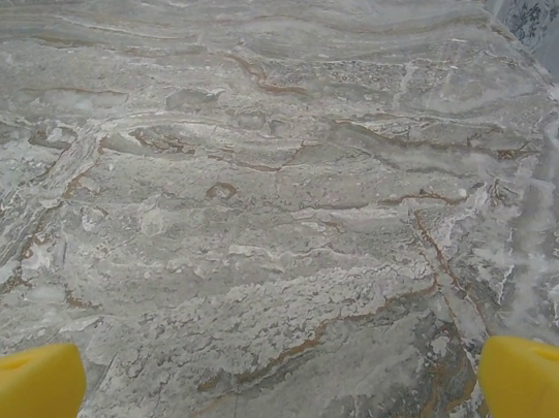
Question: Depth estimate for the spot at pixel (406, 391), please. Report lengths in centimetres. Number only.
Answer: 14.8

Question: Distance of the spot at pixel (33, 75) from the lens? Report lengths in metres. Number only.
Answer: 0.257

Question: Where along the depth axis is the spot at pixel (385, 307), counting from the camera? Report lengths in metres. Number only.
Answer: 0.168

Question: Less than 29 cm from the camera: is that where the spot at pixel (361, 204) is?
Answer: Yes.

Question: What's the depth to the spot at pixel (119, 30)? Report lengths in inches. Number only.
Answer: 11.6

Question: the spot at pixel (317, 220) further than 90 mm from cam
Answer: Yes.

